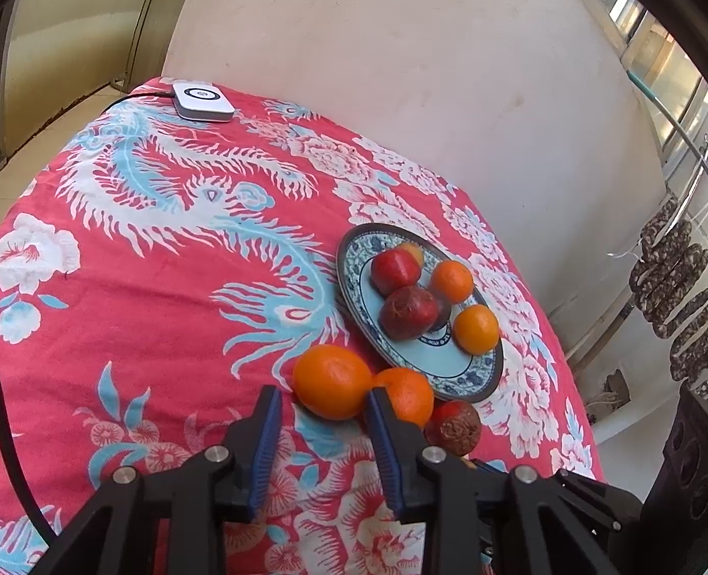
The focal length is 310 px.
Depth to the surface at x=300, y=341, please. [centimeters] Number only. 15.1
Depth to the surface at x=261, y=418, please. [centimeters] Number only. 8.8
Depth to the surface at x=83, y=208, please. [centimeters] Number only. 12.6
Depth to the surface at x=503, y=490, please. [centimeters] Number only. 6.7
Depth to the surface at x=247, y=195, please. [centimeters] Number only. 20.5
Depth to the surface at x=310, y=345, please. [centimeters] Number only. 15.3
